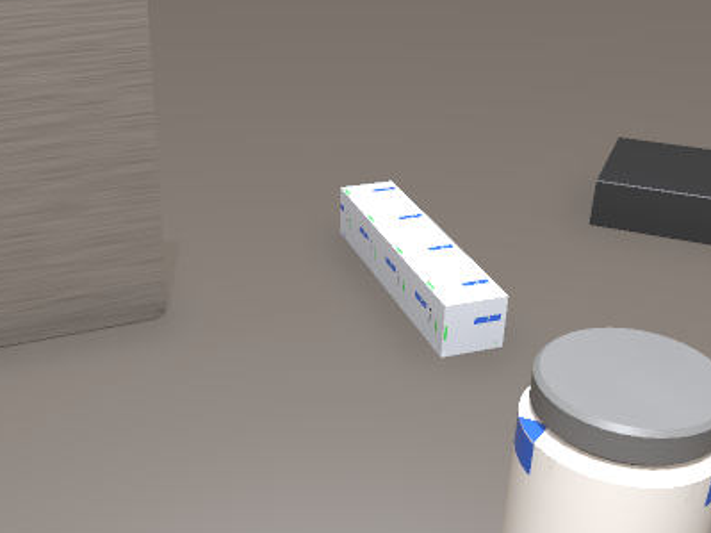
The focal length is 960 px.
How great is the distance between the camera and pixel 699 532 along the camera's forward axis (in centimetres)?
33.5

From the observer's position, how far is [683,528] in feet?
1.07

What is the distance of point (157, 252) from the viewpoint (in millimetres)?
628

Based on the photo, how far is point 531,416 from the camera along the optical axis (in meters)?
0.34

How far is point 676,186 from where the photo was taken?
0.78 meters

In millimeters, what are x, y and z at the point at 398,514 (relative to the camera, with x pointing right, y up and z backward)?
(22, -127, -489)

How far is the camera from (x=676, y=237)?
0.79m

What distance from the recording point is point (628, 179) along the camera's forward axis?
2.605 ft

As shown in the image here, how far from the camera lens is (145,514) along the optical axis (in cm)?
48.2

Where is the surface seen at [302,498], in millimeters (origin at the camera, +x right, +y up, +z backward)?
(-28, -122, -497)

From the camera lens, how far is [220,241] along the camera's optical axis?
2.519 ft
